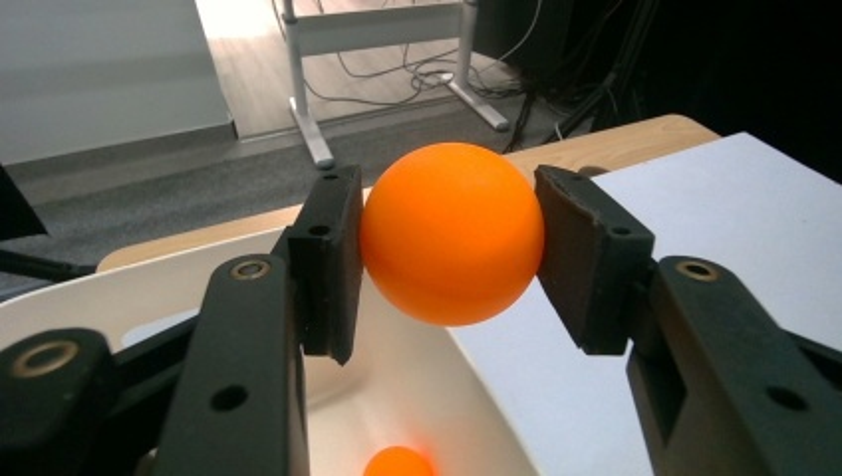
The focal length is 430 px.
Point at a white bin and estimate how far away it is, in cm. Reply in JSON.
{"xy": [120, 292], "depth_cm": 18.6}
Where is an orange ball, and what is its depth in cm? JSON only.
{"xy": [451, 233], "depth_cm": 9.7}
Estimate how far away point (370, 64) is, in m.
2.300
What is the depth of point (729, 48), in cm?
128.7
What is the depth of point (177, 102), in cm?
154.6
